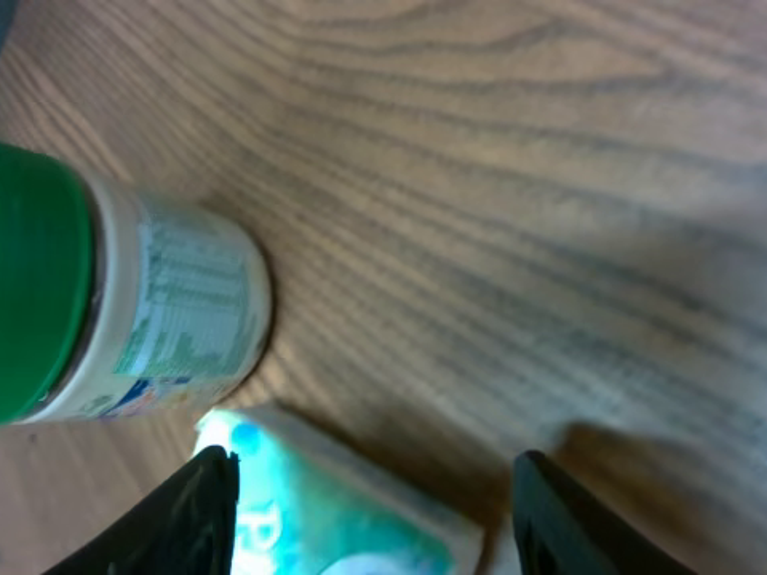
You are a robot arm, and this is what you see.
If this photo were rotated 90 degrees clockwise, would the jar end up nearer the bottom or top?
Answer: top
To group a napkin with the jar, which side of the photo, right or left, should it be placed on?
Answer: left
